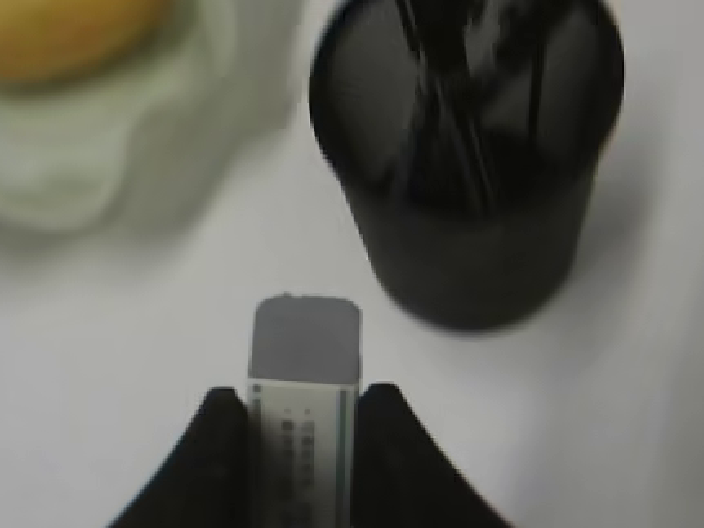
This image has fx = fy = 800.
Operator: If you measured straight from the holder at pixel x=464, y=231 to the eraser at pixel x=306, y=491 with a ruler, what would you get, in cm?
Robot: 11.8 cm
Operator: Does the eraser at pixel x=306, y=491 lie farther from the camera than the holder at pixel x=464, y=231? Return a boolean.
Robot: false
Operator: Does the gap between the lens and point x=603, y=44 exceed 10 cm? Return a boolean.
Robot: true
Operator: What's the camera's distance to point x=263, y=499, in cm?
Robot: 11.4 cm
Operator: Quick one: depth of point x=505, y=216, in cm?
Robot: 21.3 cm
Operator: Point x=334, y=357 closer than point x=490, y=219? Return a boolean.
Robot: true
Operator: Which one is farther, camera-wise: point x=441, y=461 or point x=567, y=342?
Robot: point x=567, y=342
